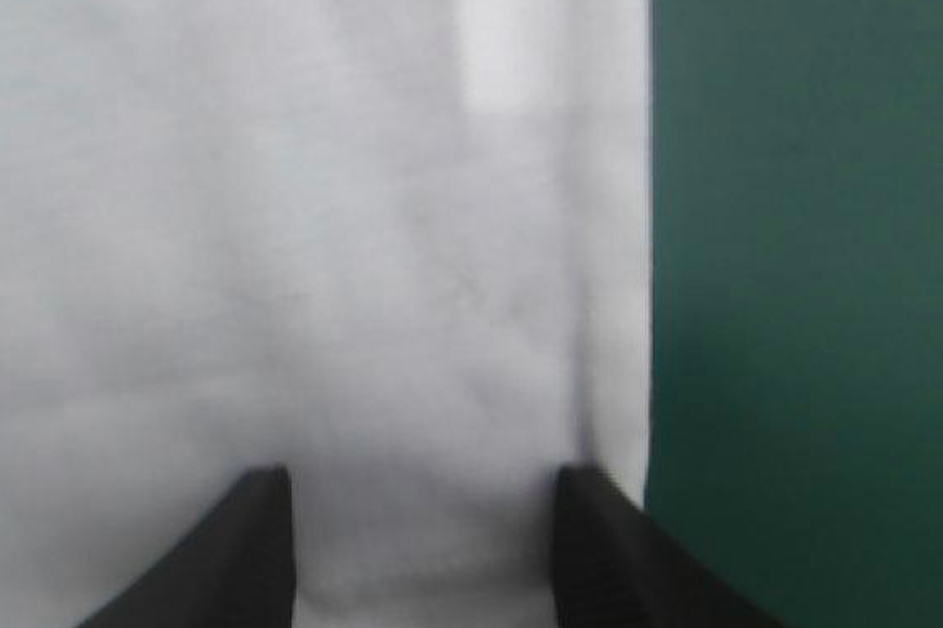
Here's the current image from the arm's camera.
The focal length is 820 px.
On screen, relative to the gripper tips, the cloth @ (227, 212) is higher.
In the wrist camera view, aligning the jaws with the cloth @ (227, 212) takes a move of 2.6 centimeters to the left and 4.6 centimeters up.
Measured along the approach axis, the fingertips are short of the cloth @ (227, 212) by 0.5 centimeters.
